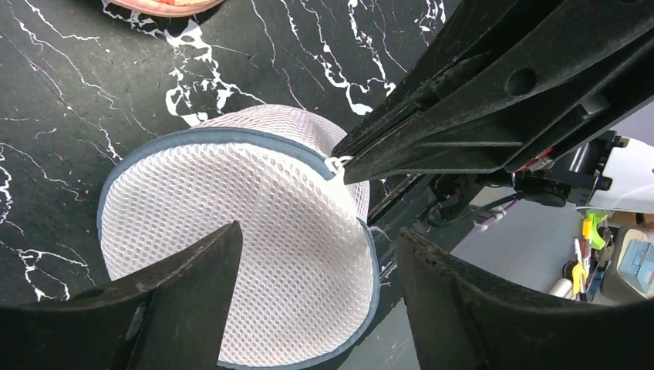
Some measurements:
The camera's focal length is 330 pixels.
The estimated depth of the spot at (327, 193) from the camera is 14.0 cm.
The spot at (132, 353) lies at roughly 6.6 cm from the camera.
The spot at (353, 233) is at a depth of 14.5 cm.
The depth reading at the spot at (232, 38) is 27.2 cm.
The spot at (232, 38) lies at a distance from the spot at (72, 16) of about 10.7 cm.
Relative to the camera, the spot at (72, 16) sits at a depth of 21.8 cm.
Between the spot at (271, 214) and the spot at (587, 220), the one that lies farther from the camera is the spot at (587, 220).
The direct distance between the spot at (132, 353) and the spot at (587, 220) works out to 86.2 cm.
